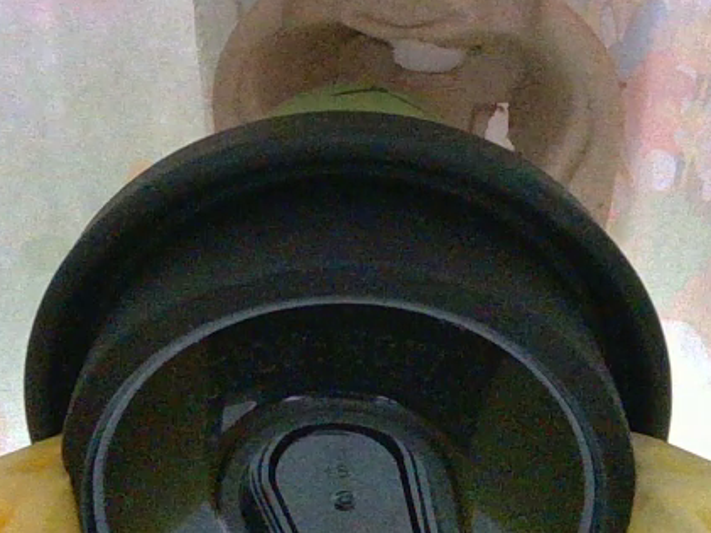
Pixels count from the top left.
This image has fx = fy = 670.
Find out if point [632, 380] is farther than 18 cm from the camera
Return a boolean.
false
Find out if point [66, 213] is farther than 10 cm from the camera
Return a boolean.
true
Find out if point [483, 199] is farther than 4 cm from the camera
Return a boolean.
true
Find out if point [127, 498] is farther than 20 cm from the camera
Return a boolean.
false
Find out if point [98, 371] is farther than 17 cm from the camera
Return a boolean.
false
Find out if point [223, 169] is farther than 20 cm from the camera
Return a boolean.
false
